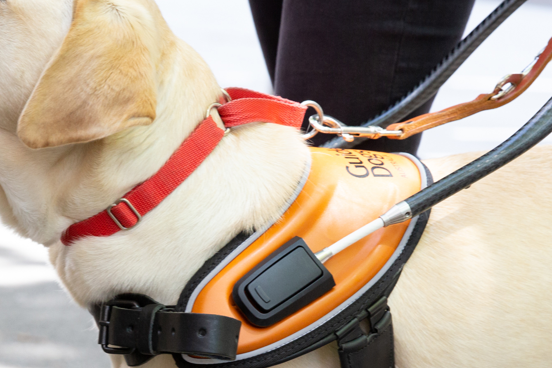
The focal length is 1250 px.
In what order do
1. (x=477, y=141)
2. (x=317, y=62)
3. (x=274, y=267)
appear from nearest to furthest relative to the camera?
(x=274, y=267) < (x=317, y=62) < (x=477, y=141)

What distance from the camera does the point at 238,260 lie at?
1.86m

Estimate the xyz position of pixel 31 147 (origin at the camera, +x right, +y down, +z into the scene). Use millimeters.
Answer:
(-359, -54, 1820)

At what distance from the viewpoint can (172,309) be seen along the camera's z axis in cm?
182

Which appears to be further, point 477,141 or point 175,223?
point 477,141

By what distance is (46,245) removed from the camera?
6.67 ft

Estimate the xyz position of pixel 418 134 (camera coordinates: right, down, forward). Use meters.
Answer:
(0.27, -0.09, 2.40)

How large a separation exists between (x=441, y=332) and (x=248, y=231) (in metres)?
0.36

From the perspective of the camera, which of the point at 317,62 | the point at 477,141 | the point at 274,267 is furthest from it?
the point at 477,141

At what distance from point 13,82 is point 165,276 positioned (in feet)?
1.30

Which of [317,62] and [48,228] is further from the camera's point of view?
[317,62]

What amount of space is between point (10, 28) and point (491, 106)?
0.85 metres

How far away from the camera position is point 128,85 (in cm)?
181

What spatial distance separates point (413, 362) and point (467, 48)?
0.60m

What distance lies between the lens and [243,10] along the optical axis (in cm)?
1691

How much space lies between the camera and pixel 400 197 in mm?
2019

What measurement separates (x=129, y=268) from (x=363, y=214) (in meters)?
0.38

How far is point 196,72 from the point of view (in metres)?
2.00

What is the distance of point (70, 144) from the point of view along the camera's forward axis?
1870 millimetres

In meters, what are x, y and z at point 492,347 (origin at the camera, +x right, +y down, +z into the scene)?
(0.34, 0.26, 1.99)

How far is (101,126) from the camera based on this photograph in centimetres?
179

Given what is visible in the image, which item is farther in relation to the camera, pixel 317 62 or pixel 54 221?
pixel 317 62

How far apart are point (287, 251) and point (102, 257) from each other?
11.0 inches
